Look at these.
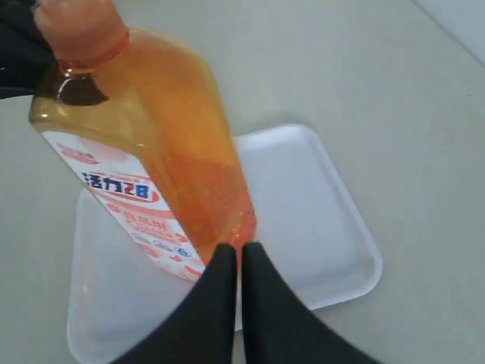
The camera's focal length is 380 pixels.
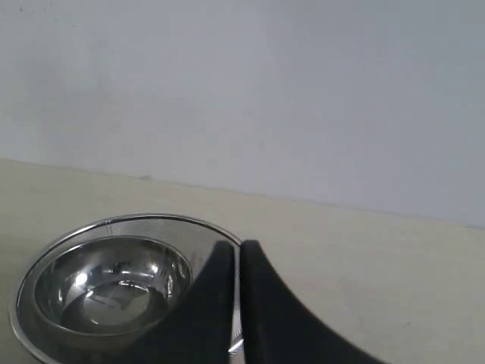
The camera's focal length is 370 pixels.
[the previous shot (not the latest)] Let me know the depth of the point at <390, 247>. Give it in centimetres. 30.6 cm
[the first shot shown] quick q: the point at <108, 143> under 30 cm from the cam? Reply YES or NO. YES
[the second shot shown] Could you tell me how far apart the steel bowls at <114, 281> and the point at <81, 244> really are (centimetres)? 4.6 cm
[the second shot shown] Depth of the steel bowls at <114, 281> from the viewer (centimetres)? 34.6 cm
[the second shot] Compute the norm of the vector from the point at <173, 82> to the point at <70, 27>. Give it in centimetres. 17.0 cm
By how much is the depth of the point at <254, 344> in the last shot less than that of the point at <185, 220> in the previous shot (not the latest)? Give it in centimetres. 15.6 cm
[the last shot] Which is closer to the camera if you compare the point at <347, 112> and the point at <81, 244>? The point at <81, 244>
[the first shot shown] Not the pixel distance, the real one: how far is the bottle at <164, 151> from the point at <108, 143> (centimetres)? 2.6 cm
